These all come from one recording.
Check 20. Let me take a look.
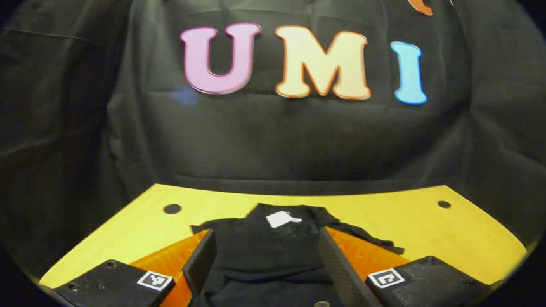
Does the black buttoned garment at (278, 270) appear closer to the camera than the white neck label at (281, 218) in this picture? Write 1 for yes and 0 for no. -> 1
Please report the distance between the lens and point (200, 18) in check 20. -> The camera is 56.5 centimetres from point (200, 18) in check 20.
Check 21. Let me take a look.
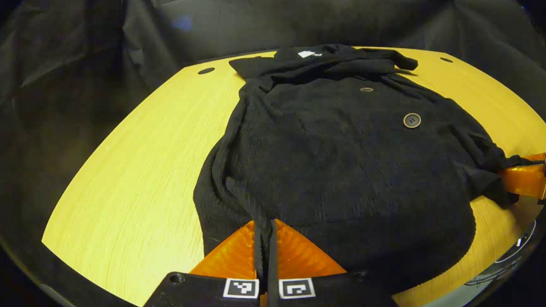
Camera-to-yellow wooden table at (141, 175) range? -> I'd say 19.7 centimetres.
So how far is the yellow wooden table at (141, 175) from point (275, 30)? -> ~75.3 centimetres
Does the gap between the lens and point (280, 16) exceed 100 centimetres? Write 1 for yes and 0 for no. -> 0
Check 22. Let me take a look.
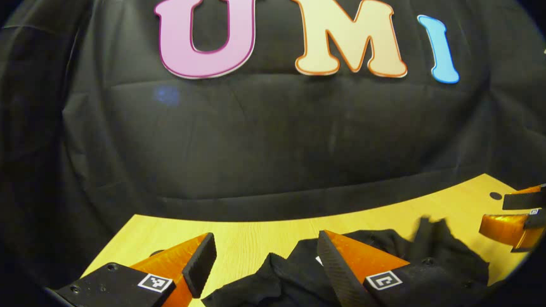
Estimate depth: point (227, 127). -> About 45.8 centimetres from the camera.
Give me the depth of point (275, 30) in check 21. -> About 65.0 centimetres from the camera.
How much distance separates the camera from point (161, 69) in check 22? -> Its depth is about 40.6 centimetres.
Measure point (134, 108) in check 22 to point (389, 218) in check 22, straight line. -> Around 67.6 centimetres, point to point.
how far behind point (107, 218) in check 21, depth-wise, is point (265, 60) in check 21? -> Looks like 25.0 centimetres.
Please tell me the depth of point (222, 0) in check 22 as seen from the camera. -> About 35.7 centimetres.
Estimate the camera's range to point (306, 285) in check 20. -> 25.3 centimetres or so.
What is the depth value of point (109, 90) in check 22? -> It's about 40.0 centimetres away.
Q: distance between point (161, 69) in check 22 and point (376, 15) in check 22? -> The distance is about 62.0 centimetres.
